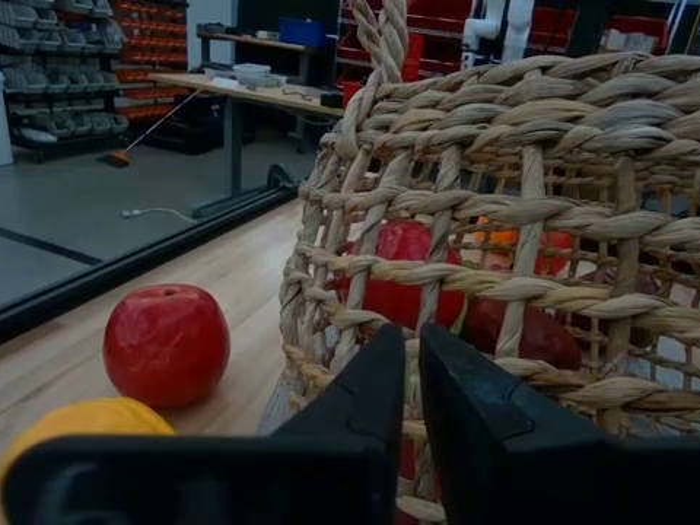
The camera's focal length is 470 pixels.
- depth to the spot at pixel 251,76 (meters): 2.47
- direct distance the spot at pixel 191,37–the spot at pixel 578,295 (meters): 4.56
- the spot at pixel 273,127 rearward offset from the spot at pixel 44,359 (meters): 3.85
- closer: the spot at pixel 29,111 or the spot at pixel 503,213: spot at pixel 503,213
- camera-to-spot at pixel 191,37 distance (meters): 4.02
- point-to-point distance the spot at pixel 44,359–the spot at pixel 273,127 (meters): 4.07
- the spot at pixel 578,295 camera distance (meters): 0.10
